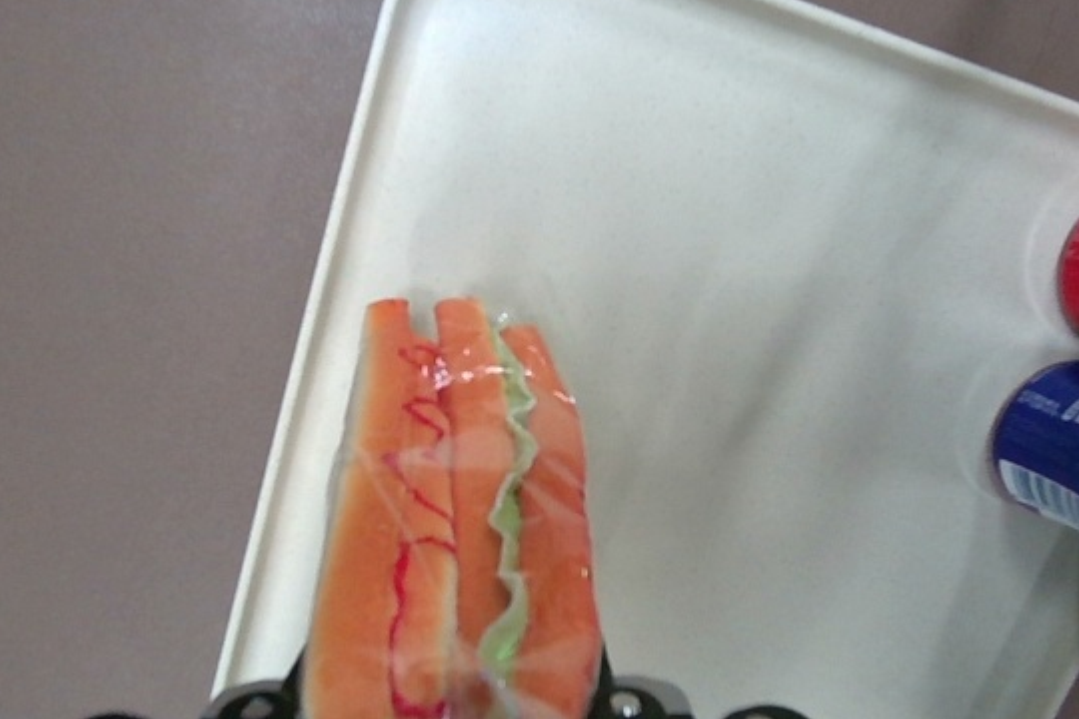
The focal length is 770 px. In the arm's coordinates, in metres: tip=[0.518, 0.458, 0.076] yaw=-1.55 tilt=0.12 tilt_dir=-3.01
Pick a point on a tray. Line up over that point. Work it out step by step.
Tray: at (778, 224)
Where the gripper would land: (465, 634)
Error right in the image ≈ 0.088 m
Error up in the image ≈ 0.074 m
Image right, in the arm's axes = (cos(yaw), sin(yaw)) = (cos(-1.55), sin(-1.55)) = (0.021, -1.000)
Image up, in the arm's axes = (-sin(yaw), cos(yaw)) = (1.000, 0.021)
Move = error right × image right + error up × image up = 0.088 × (0.021, -1.000) + 0.074 × (1.000, 0.021) = (0.076, -0.086) m
New position = tip + move = (0.518, 0.458) + (0.076, -0.086) = (0.594, 0.372) m
Distance to move = √(0.076² + (-0.086)²) = 0.115 m
Lined up before the move (within 0.02 m)? 0.115 ≥ 0.02, so no
